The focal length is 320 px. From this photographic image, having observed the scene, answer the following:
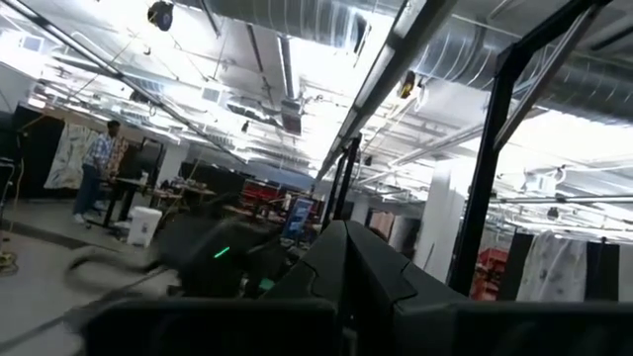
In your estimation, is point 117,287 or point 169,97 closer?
point 117,287

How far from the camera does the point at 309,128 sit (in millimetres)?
5635

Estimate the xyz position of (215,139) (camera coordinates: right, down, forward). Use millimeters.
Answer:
(-1847, -734, 5715)

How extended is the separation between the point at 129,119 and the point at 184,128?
0.911 m

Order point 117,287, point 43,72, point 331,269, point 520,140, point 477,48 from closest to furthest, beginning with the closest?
point 331,269 → point 477,48 → point 117,287 → point 520,140 → point 43,72

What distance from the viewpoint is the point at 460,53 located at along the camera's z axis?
2.411 meters

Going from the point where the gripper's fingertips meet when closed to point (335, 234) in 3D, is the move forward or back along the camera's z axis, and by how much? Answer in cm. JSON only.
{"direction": "back", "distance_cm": 1.8}

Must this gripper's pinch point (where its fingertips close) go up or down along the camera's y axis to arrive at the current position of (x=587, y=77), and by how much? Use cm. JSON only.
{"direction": "up", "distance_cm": 80.1}

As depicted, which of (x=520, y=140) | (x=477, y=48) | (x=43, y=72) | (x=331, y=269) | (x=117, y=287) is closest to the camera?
(x=331, y=269)

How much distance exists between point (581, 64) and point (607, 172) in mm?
2744

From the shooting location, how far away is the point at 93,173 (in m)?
5.227

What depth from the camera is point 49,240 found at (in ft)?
13.764

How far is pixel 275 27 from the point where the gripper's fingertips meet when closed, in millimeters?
2839

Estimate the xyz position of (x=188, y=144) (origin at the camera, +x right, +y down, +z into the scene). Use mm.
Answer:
(-2314, -643, 5682)

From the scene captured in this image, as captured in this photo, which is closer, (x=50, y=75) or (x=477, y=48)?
(x=477, y=48)

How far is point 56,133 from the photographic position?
4942 millimetres

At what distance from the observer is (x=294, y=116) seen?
544.9cm

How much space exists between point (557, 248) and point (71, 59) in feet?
22.826

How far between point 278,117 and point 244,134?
691 millimetres

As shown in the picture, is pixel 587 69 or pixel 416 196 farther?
pixel 416 196

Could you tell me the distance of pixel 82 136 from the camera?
201.24 inches

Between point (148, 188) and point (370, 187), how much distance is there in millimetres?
3823

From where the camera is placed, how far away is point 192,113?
5.624 meters

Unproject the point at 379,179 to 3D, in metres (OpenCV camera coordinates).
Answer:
(1.085, -0.028, 5.739)

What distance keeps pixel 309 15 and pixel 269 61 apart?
6.004 feet

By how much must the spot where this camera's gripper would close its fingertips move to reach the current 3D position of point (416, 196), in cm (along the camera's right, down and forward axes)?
(174.6, 25.3, 561.4)

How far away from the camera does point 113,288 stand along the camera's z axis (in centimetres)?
331.8
